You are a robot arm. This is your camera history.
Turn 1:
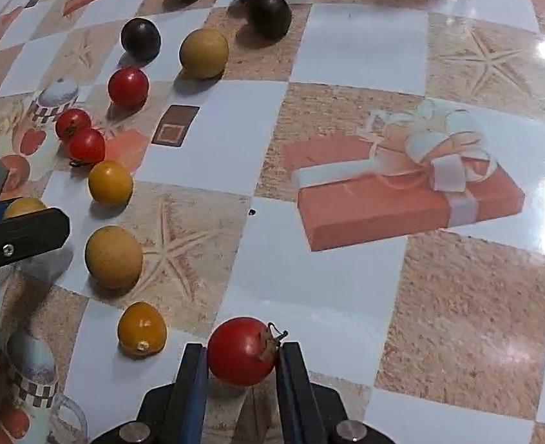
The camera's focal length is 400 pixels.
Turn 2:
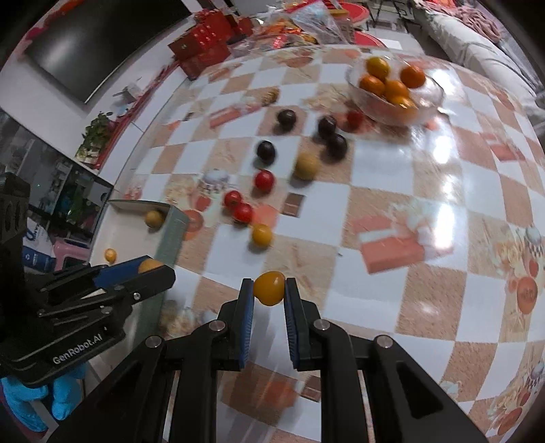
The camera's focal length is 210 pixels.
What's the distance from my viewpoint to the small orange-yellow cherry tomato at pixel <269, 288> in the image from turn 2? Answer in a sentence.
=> It's 11.7 centimeters away.
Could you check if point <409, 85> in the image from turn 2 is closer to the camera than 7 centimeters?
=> nope
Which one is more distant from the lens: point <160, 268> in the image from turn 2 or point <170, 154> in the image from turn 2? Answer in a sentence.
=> Point <170, 154> in the image from turn 2 is more distant.
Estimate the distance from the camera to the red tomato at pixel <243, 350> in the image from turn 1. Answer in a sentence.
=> It's about 11.0 centimeters away.
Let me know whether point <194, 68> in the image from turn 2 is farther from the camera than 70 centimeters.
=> yep
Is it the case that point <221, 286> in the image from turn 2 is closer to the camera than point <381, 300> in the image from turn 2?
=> nope
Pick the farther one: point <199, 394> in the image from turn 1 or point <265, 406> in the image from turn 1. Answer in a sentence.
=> Point <265, 406> in the image from turn 1 is deeper.
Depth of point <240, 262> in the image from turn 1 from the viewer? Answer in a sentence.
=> It's about 16.1 centimeters away.
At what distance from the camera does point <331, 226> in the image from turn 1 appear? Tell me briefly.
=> Maybe 15.7 centimeters.
